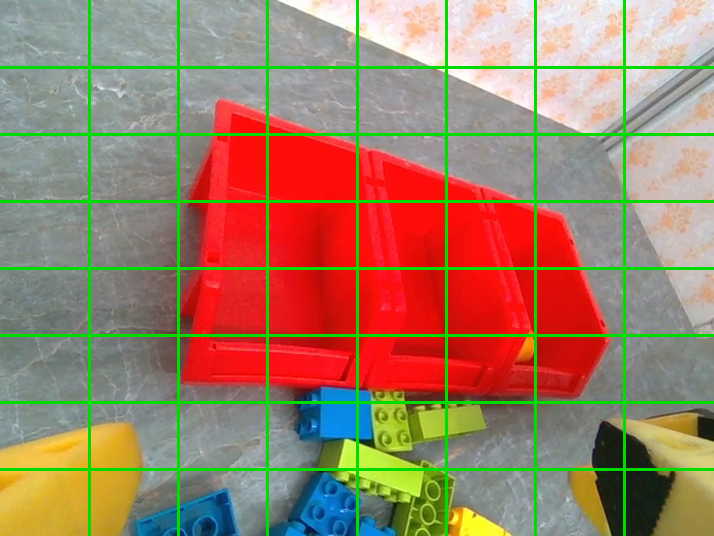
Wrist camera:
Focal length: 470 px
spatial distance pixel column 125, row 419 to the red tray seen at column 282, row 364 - 9.5 cm.
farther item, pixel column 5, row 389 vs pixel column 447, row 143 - Pixel column 447, row 143.
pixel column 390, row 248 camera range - 32.5 cm.
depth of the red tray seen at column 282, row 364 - 28.6 cm.
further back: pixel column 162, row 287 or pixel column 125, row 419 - Pixel column 162, row 287.
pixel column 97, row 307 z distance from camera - 28.6 cm.
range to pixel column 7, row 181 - 29.3 cm.
